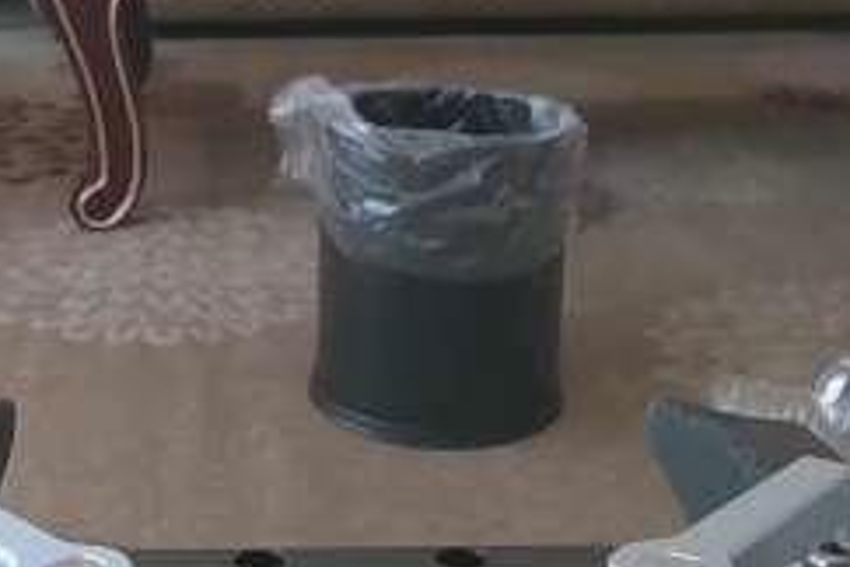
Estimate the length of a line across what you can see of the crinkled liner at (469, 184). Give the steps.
Physical size: about 24.8 cm
Edge pixels: (284, 172), (573, 191)
Size in the image = sqrt((573 - 284)^2 + (191 - 172)^2) = 290 px
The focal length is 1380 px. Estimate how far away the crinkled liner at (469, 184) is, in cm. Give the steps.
Distance = focal length * physical size / size in the image = 1380 * 24.8 / 290 = 118.0 cm
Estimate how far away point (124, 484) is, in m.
1.087
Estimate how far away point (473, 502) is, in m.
1.057
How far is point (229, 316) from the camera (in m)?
1.419
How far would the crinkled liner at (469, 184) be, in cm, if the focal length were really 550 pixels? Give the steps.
Distance = focal length * physical size / size in the image = 550 * 24.8 / 290 = 47.0 cm
